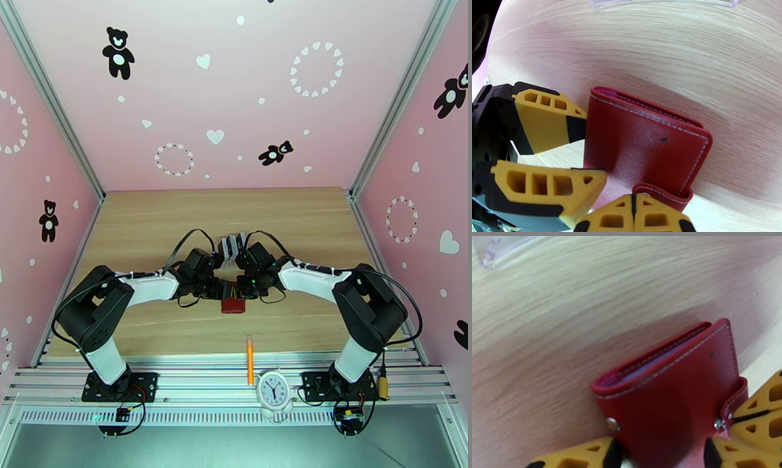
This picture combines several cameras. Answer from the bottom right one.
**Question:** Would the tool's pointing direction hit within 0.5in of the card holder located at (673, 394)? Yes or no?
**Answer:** no

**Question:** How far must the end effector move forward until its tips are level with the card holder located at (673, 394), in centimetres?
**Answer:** Looks like 1.0cm.

